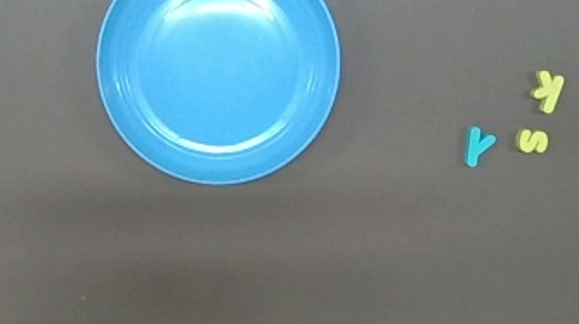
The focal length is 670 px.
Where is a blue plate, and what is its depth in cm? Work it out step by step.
Pixel: (219, 51)
Edge pixels: (97, 63), (338, 63)
Span in the image = 338 - 97 = 241 px
Actual span ~ 19.6 cm
Distance from the camera = focal length * actual span / span in the image = 670 * 19.6 / 241 = 54.5 cm
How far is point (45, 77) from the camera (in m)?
0.570
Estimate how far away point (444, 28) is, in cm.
56.6
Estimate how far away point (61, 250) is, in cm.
58.9
